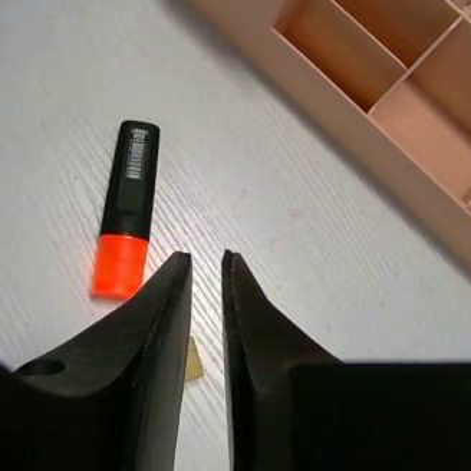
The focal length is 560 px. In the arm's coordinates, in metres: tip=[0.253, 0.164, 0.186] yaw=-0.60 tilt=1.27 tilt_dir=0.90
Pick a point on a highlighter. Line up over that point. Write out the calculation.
Highlighter: at (119, 256)
Spot straight below the gripper: (147, 347)
Gap right in the image: about -0.020 m
Gap up in the image: about 0.045 m
Image right, in the arm's axes = (cos(yaw), sin(yaw)) = (cos(-0.60), sin(-0.60)) = (0.825, -0.565)
Image up, in the arm's axes = (-sin(yaw), cos(yaw)) = (0.565, 0.825)
Move = gap right * image right + gap up * image up = -0.020 * (0.825, -0.565) + 0.045 * (0.565, 0.825) = (0.009, 0.048) m
Target = tip + move = (0.253, 0.164) + (0.009, 0.048) = (0.262, 0.212) m
Length of the move = sqrt(0.009^2 + 0.048^2) = 0.049 m
Lined up before the move (within 0.02 m)? 0.049 >= 0.02, so no
